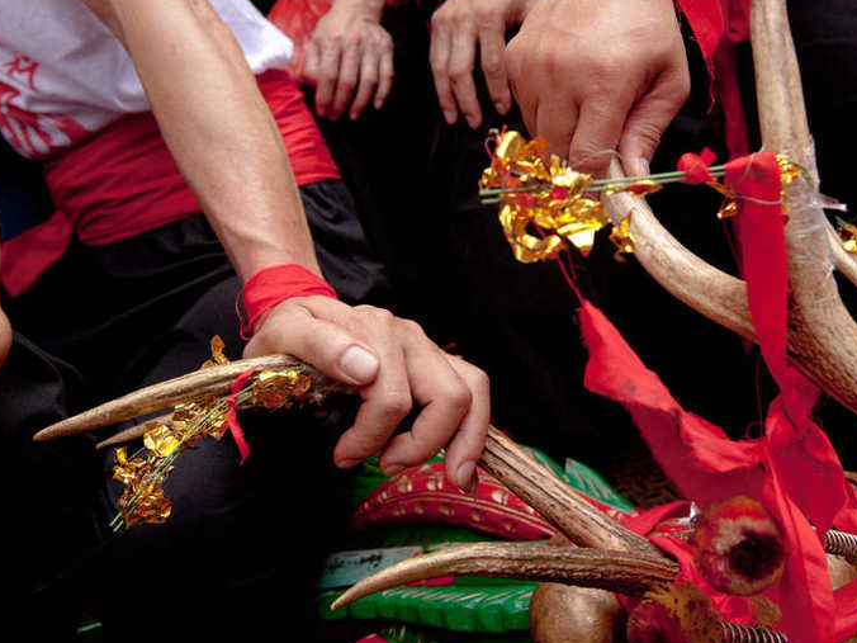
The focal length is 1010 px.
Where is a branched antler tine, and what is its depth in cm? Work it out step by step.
Location: (528, 567)
Endpoints: (332, 603), (677, 565)
Size in pixels = sqrt((677 - 332)**2 + (603 - 565)**2) = 347 px
Real size ~ 19.1 cm
Distance from the camera = focal length * real size / size in pixels = 1010 * 19.1 / 347 = 55.6 cm
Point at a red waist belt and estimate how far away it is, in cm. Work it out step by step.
Location: (142, 183)
Endpoints: (3, 244), (309, 114)
Size in pixels = sqrt((309 - 3)**2 + (244 - 114)**2) = 332 px
Real size ~ 29.5 cm
Distance from the camera = focal length * real size / size in pixels = 1010 * 29.5 / 332 = 89.7 cm
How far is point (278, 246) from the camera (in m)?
0.736
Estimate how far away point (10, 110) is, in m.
0.878
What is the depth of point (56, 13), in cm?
86.1
